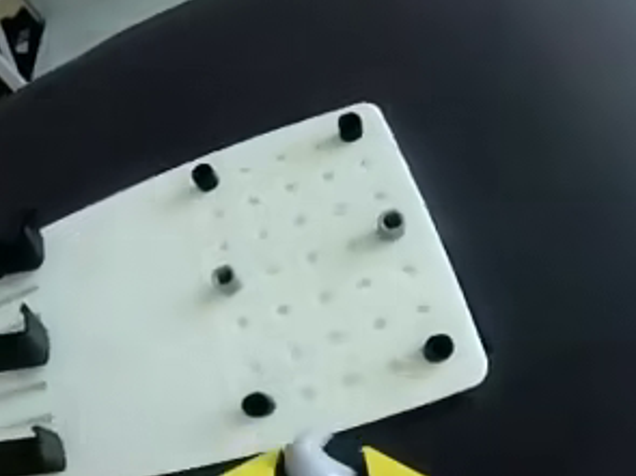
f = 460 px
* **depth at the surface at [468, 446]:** 17.4cm.
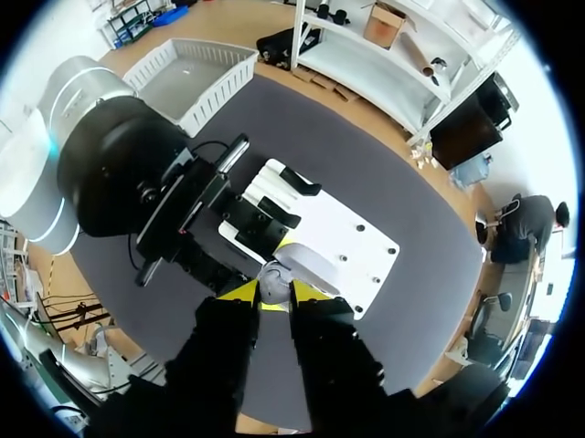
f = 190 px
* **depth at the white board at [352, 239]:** 31.4cm.
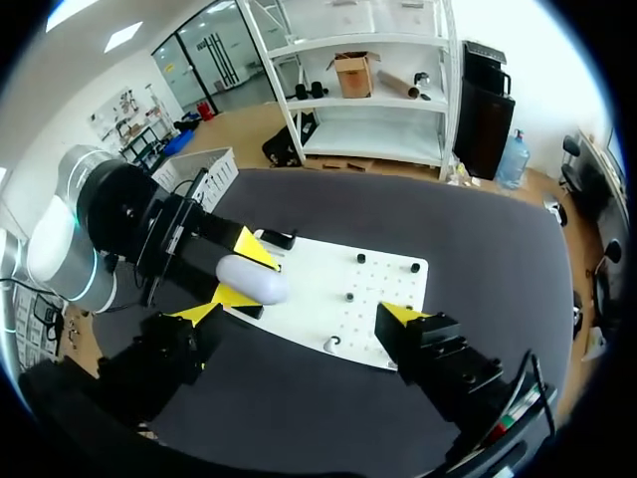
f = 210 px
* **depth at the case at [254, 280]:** 12.4cm.
